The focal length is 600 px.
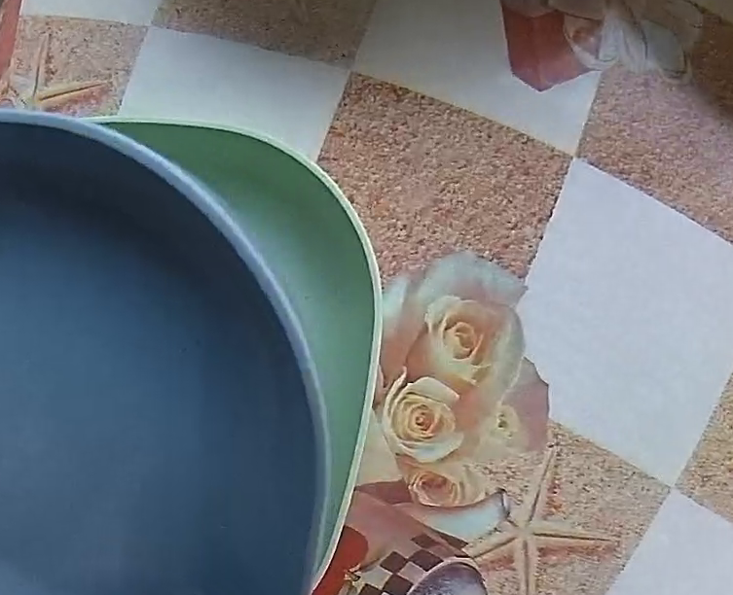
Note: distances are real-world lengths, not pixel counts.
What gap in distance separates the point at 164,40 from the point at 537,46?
0.578 ft

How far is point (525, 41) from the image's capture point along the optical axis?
0.254 metres

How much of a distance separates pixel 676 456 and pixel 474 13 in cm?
21.5

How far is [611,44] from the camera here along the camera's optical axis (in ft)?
0.816

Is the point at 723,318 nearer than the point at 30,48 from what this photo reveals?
Yes

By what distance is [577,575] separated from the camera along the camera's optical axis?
0.249 meters

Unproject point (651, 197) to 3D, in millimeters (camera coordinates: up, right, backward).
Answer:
(51, 128, -247)

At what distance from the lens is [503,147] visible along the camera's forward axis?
0.255 m

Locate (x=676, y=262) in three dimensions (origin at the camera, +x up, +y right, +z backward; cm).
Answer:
(2.4, 13.8, -24.5)

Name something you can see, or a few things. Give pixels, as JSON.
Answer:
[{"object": "green plate", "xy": [321, 262]}, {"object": "blue plate", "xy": [29, 429]}]

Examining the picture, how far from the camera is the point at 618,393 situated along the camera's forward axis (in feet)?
0.813

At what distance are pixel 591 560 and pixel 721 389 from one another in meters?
0.101

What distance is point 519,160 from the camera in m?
0.254

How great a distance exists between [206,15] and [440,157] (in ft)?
0.440

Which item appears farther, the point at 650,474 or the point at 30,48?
the point at 30,48

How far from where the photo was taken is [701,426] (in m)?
0.242

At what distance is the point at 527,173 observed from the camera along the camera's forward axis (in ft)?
0.832
